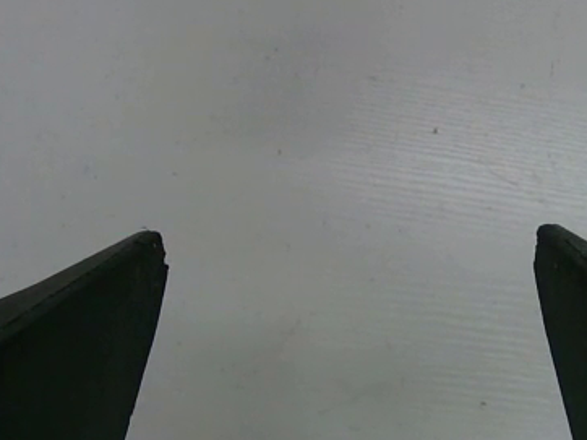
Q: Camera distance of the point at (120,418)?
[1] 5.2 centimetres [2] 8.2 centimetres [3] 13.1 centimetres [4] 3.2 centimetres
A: 3
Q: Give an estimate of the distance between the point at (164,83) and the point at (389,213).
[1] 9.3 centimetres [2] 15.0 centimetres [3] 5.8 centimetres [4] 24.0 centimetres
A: 2
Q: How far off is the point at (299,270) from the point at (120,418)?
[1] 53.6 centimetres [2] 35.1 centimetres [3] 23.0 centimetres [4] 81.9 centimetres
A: 3
